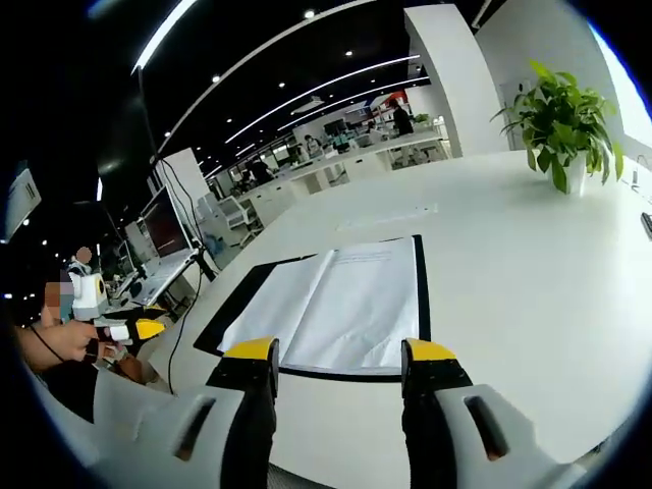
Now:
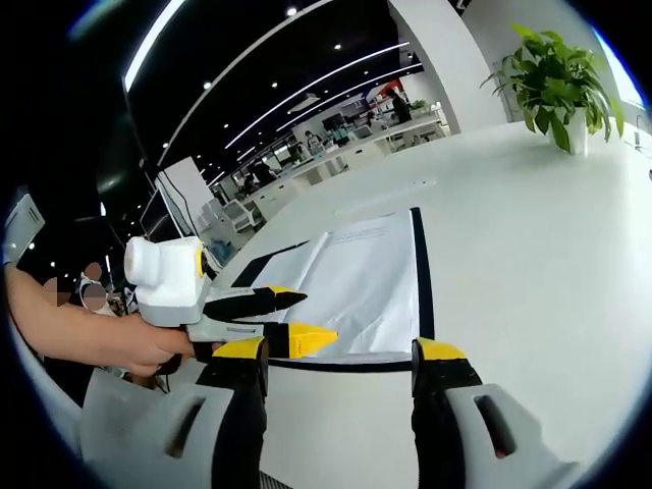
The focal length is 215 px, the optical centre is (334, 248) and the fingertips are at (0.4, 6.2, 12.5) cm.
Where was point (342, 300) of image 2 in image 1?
[351, 318]
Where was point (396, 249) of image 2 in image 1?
[400, 274]
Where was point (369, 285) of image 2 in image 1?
[376, 308]
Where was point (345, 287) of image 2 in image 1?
[353, 307]
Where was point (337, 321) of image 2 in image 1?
[348, 338]
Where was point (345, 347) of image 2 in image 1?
[358, 362]
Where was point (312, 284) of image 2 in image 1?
[321, 301]
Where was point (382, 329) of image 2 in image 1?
[390, 348]
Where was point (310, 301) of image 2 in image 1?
[319, 316]
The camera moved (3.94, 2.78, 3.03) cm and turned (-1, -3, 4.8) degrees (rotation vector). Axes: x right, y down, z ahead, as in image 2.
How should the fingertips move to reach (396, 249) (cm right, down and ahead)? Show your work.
Match in image 1: (400, 274)
Lens distortion: too large to triangulate
Depth by eye ≈ 31.0 cm
Right of the camera ≈ 9.2 cm
Down from the camera ≈ 0.0 cm
Offset = (right, down, depth) - fingertips = (9.2, 0.0, 31.0) - (0.4, 6.2, 12.5) = (8.8, -6.2, 18.5) cm
Is that point where the fingertips would close? no
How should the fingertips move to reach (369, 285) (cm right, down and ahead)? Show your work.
Match in image 1: (376, 308)
Lens distortion: too large to triangulate
Depth by eye ≈ 26.9 cm
Right of the camera = (x - centre x) × depth / focal length = (369 - 334) × 26.9 / 215 = 4.4 cm
Down from the camera = (y - centre y) × depth / focal length = (285 - 248) × 26.9 / 215 = 4.6 cm
Offset = (right, down, depth) - fingertips = (4.4, 4.6, 26.9) - (0.4, 6.2, 12.5) = (4.0, -1.6, 14.4) cm
Is that point where the fingertips would close? no
